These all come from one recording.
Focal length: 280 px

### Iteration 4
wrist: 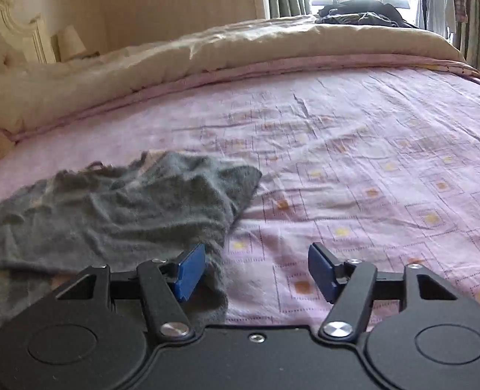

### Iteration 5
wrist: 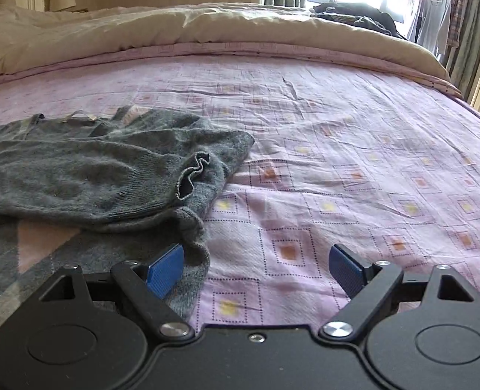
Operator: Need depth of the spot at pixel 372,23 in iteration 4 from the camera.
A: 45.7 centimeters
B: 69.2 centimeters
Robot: B
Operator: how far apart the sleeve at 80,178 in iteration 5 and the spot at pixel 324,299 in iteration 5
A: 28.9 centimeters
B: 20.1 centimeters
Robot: B

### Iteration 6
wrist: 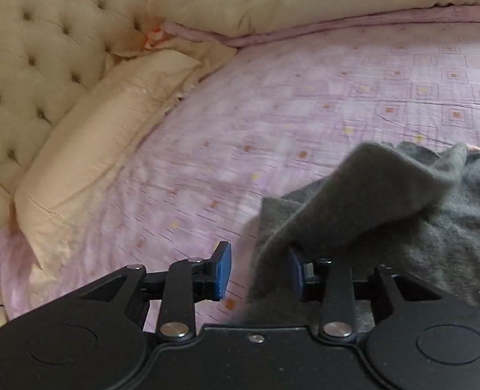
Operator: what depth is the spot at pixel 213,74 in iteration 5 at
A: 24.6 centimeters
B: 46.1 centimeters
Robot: B

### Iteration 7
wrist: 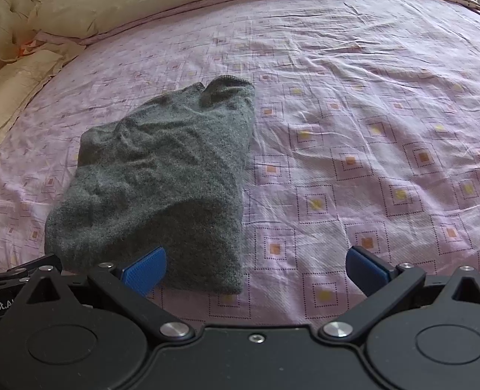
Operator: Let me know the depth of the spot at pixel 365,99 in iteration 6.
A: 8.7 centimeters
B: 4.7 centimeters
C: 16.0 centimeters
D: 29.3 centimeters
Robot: D
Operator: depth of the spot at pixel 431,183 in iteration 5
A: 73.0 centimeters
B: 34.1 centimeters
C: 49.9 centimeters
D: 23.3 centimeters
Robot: D
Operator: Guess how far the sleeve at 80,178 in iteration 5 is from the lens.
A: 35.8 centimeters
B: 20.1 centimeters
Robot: B
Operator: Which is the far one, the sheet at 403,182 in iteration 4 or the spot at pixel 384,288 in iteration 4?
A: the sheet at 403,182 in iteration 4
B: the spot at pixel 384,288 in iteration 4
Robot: A
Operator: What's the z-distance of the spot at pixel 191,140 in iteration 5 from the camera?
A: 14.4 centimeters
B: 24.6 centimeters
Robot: B
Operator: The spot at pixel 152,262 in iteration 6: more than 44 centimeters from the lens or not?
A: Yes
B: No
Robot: B
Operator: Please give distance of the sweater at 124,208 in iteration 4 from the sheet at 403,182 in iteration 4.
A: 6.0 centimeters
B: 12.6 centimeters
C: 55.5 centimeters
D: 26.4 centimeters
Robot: D
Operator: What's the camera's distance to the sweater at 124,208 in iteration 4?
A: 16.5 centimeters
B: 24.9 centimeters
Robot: B
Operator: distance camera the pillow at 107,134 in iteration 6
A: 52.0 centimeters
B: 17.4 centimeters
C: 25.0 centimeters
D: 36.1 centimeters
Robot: A
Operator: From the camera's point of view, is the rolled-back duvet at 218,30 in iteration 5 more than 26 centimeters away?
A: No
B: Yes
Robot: B
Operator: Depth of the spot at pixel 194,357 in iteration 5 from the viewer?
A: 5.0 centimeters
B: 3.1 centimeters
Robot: A
